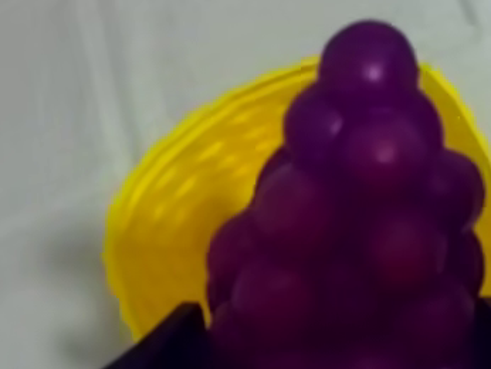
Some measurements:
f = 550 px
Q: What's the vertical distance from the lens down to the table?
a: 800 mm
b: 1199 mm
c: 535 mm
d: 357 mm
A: d
